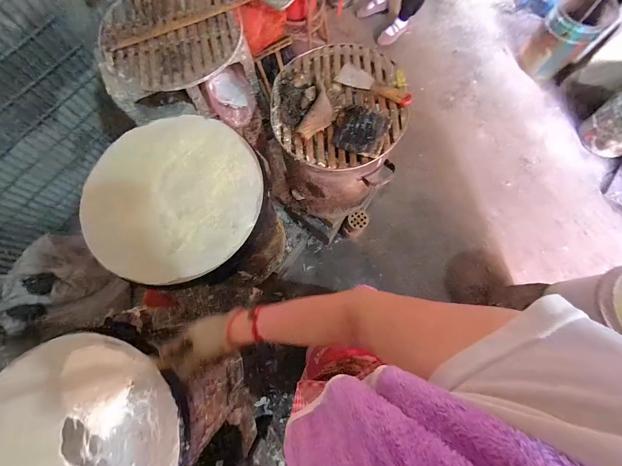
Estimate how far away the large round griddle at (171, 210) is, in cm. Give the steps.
Opposite edges: (80, 199), (263, 199)
Real size ≈ 38.5 cm
Size in pixels = 263 - 80 = 183 px
Focal length ≈ 260 px
Distance from the camera = focal length · real size / size in pixels = 260 · 38.5 / 183 = 54.7 cm
